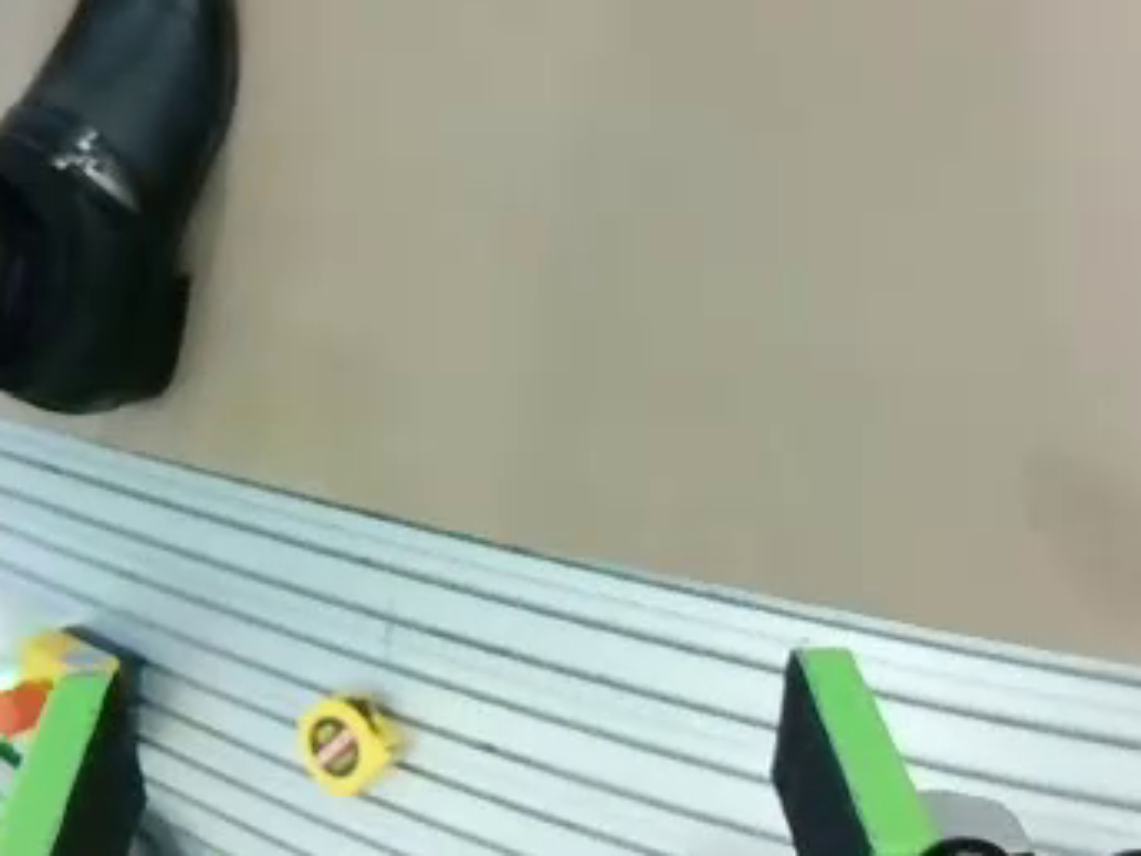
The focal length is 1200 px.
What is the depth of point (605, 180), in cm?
46.2
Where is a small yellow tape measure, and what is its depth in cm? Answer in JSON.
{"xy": [346, 734], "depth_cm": 70.2}
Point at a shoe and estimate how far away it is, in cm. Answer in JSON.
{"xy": [94, 167], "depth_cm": 52.5}
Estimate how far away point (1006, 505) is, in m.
0.382
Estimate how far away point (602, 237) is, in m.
0.465
